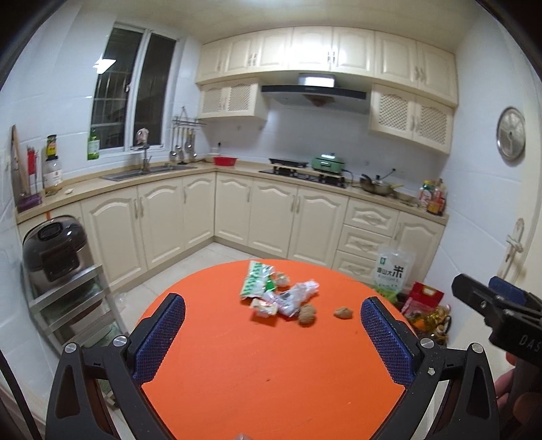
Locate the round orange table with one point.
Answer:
(257, 366)

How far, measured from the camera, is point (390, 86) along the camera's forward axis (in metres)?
1.384

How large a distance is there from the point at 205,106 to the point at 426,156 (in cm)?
263.1

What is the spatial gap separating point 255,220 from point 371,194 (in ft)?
3.725

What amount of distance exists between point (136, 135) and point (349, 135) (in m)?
2.260

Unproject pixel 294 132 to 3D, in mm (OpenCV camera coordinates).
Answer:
(247, -1223, 2227)

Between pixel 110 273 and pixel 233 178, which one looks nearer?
pixel 110 273

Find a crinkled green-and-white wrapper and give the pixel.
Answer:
(256, 280)

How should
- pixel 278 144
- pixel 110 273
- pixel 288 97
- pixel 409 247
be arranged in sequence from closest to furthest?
pixel 110 273 → pixel 409 247 → pixel 288 97 → pixel 278 144

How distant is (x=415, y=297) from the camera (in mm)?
1087

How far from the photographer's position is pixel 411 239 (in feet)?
5.068

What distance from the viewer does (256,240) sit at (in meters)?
2.226

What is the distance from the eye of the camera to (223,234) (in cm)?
236.4

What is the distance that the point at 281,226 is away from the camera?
6.737 feet

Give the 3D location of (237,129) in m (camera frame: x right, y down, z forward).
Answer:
(-0.453, -1.410, 2.484)

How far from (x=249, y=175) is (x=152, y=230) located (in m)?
1.031

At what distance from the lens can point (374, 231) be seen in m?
1.700

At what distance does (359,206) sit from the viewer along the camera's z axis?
1694 mm

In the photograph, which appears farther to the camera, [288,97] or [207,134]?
[207,134]
